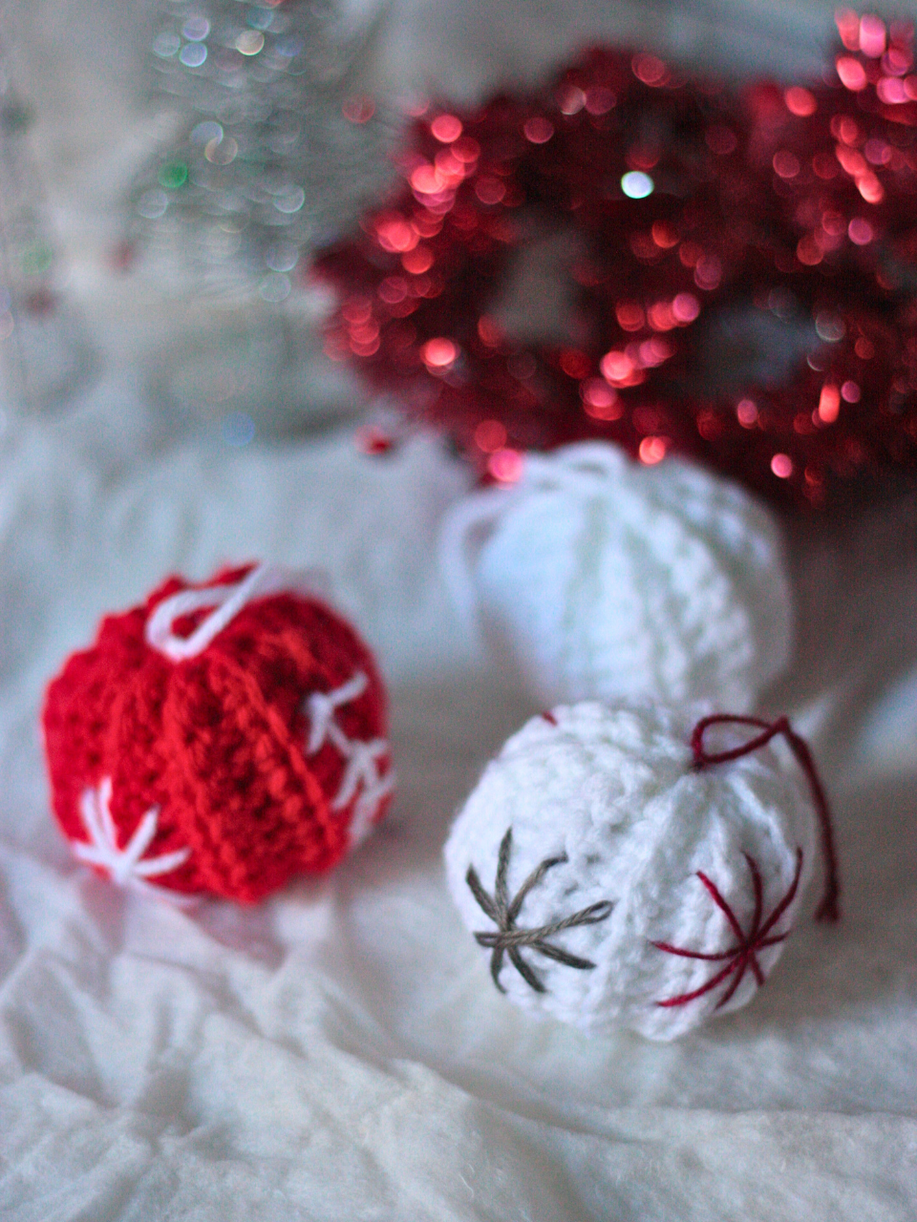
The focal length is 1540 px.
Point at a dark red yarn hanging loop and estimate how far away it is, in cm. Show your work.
Pixel: (806, 767)
Edge pixels: (725, 712), (838, 917)
Span in the image = √((838 − 725)² + (917 − 712)²) = 234 px
True span ≈ 4.4 cm
Distance = focal length × true span / span in the image = 1540 × 4.4 / 234 = 29.0 cm
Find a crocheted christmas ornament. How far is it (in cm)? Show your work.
Pixel: (636, 867)
Edge pixels: (453, 895), (830, 830)
Span in the image = √((830 − 453)² + (895 − 830)²) = 383 px
True span ≈ 6.6 cm
Distance = focal length × true span / span in the image = 1540 × 6.6 / 383 = 26.5 cm
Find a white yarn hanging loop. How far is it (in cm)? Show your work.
Pixel: (223, 606)
Edge pixels: (147, 638), (315, 570)
Span in the image = √((315 − 147)² + (638 − 570)²) = 181 px
True span ≈ 3.6 cm
Distance = focal length × true span / span in the image = 1540 × 3.6 / 181 = 30.6 cm
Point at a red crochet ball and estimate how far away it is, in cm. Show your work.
Pixel: (219, 740)
Edge pixels: (53, 793), (380, 685)
Span in the image = √((380 − 53)² + (793 − 685)²) = 344 px
True span ≈ 6.6 cm
Distance = focal length × true span / span in the image = 1540 × 6.6 / 344 = 29.5 cm
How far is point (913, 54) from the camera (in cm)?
36.6
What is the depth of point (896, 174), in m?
0.365
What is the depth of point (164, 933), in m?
0.305
